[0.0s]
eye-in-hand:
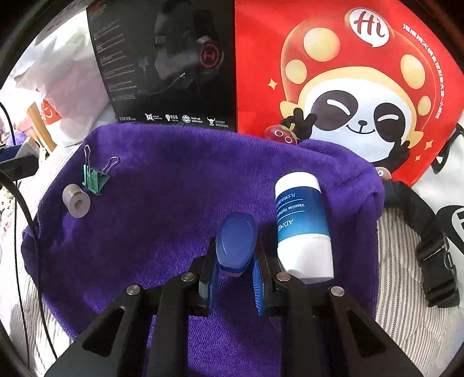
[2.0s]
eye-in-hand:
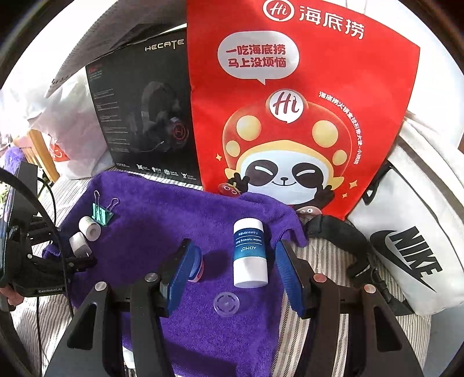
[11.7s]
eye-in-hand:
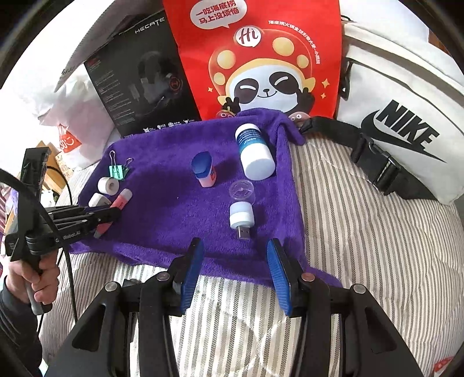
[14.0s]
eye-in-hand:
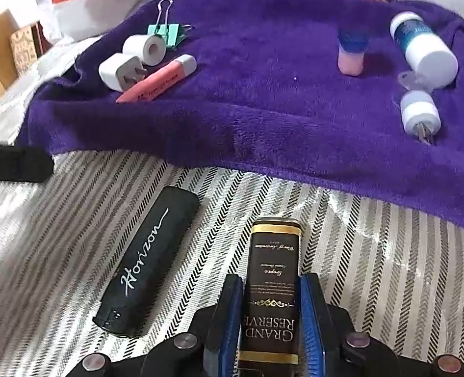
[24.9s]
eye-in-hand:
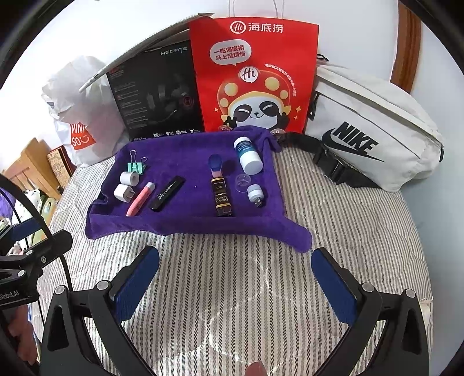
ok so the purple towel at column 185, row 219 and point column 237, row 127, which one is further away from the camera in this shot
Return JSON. {"result": "point column 237, row 127"}
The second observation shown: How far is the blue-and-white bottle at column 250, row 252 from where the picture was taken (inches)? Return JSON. {"result_in": 6.9}
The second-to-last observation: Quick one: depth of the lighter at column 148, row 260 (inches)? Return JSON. {"result_in": 5.2}
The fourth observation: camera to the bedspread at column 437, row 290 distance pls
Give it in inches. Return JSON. {"result_in": 4.2}
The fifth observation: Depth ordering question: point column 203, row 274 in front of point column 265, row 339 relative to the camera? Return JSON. {"result": false}
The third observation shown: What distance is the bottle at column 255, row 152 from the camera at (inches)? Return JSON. {"result_in": 7.4}
